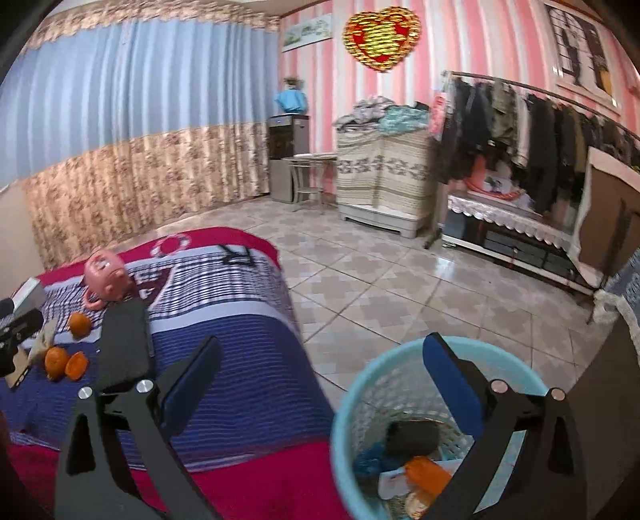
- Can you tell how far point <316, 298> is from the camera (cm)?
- 116.5 cm
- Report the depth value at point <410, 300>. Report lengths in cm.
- 114.3 cm
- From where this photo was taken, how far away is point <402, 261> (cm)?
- 151.2 cm
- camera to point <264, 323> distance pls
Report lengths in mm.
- 281 mm
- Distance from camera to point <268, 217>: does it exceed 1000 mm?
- Yep
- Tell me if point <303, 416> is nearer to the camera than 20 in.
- Yep
